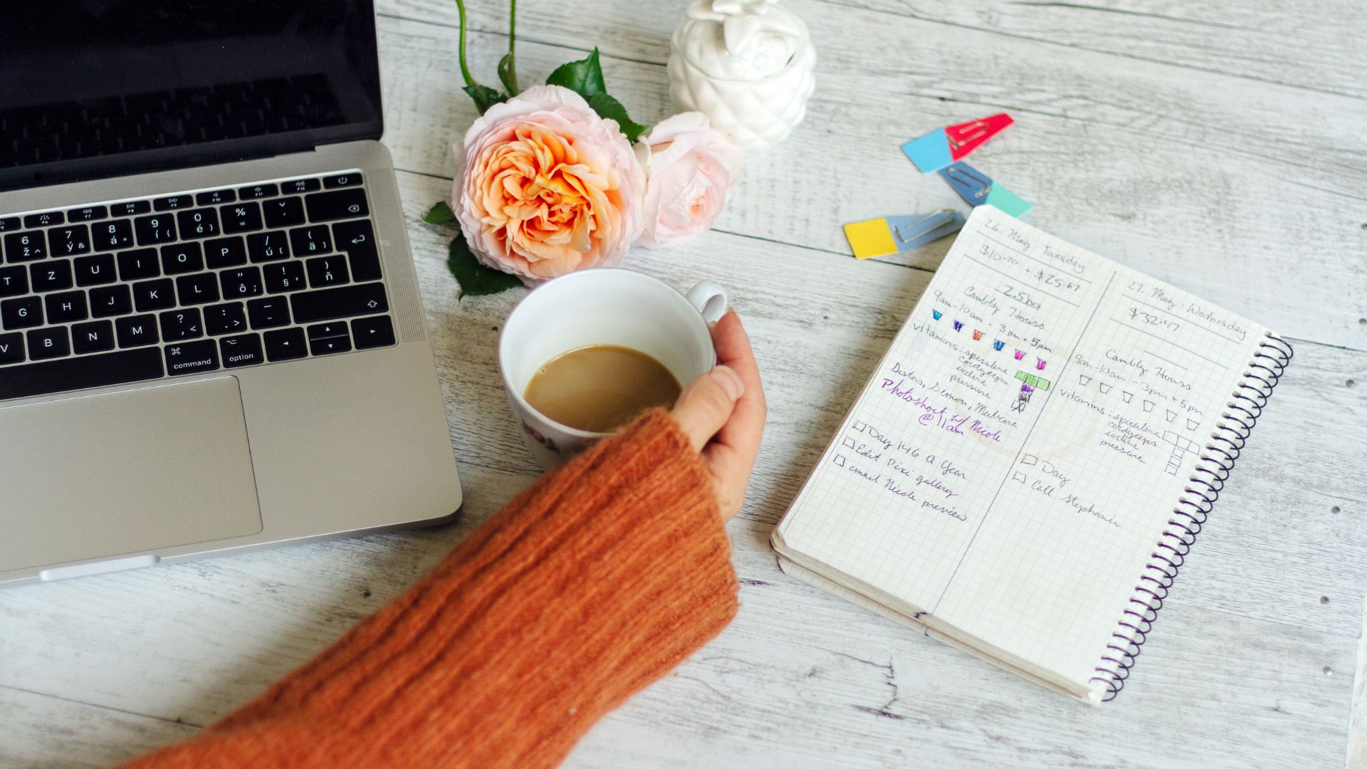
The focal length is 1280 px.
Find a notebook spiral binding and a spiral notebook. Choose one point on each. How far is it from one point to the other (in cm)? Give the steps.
Notebook spiral binding: at (1192, 510), depth ≈ 55.4 cm
Spiral notebook: at (1035, 456), depth ≈ 56.4 cm
Offset in the image plane ≈ 6.9 cm
Depth offset = 56.4 − 55.4 = 1.0 cm
Total distance = √(offset in the image plane² + depth offset²) = √(6.9² + 1.0²) = 7.0 cm
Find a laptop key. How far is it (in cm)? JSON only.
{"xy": [339, 302], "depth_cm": 56.7}
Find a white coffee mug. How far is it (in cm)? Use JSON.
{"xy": [603, 323], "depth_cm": 54.7}
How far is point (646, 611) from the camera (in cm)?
50.2
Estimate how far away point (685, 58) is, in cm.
59.7
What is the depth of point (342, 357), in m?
0.558
